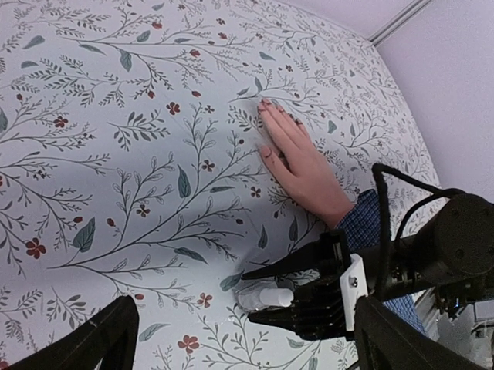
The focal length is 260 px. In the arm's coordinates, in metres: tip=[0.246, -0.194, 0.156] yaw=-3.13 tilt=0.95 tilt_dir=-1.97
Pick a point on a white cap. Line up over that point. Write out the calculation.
White cap: at (276, 297)
Going straight down, the gripper lands at: (164, 294)
Offset right in the picture ≈ 0.080 m
Offset up in the picture ≈ 0.001 m
Picture right, in the arm's axes = (cos(yaw), sin(yaw)) = (cos(-3.13), sin(-3.13)) = (-1.000, -0.012)
Picture up, in the arm's axes = (-sin(yaw), cos(yaw)) = (0.012, -1.000)
Move = offset right * picture right + offset up * picture up = 0.080 * (-1.000, -0.012) + 0.001 * (0.012, -1.000) = (-0.080, -0.002) m
Target = tip + move = (0.246, -0.194) + (-0.080, -0.002) = (0.166, -0.196) m
Length of the move = sqrt((-0.080)^2 + (-0.002)^2) = 0.080 m
Already lined up (within 0.02 m)? 0.080 >= 0.02, so no
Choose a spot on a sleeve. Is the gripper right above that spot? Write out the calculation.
Sleeve: at (360, 223)
Going straight down, the gripper lands at: (164, 294)
Offset right in the picture ≈ 0.216 m
Offset up in the picture ≈ 0.080 m
Picture right, in the arm's axes = (cos(yaw), sin(yaw)) = (cos(-3.13), sin(-3.13)) = (-1.000, -0.012)
Picture up, in the arm's axes = (-sin(yaw), cos(yaw)) = (0.012, -1.000)
Move = offset right * picture right + offset up * picture up = 0.216 * (-1.000, -0.012) + 0.080 * (0.012, -1.000) = (-0.215, -0.083) m
Target = tip + move = (0.246, -0.194) + (-0.215, -0.083) = (0.031, -0.277) m
Length of the move = sqrt((-0.215)^2 + (-0.083)^2) = 0.230 m
Lined up (within 0.02 m)? 0.230 >= 0.02, so no
